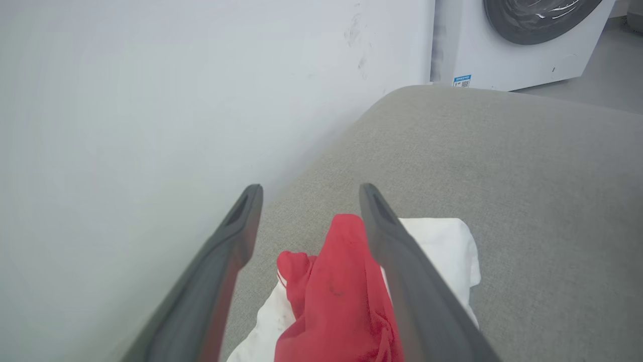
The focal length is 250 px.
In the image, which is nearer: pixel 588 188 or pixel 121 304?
pixel 588 188

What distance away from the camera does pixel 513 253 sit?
0.245 metres

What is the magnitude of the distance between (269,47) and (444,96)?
0.385m

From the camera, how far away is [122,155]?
0.352 metres

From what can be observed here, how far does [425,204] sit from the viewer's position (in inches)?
12.21

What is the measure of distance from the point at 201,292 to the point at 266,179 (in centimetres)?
49.6

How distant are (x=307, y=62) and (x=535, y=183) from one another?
1.441 ft

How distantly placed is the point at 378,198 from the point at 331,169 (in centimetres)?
31.9

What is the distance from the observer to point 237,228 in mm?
79

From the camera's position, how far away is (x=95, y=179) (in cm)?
34.0

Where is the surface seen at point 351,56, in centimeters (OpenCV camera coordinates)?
(7.8, -28.0, 58.6)

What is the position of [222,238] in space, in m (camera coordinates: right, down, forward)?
(-0.030, 0.020, 0.076)

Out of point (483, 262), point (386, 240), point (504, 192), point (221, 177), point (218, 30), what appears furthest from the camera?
point (221, 177)

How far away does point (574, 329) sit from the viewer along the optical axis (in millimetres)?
190

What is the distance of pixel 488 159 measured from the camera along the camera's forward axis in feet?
1.163

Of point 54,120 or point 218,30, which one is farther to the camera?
point 218,30

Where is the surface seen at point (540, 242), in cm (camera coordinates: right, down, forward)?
(23.4, 7.3, 24.9)

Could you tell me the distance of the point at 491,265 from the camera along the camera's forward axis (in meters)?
0.240

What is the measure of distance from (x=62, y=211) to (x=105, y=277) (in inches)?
5.46

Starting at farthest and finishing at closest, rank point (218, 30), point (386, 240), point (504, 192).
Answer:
point (218, 30) → point (504, 192) → point (386, 240)

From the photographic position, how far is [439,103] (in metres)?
0.514

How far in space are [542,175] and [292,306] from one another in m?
0.359

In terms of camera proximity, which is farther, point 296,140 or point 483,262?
point 296,140
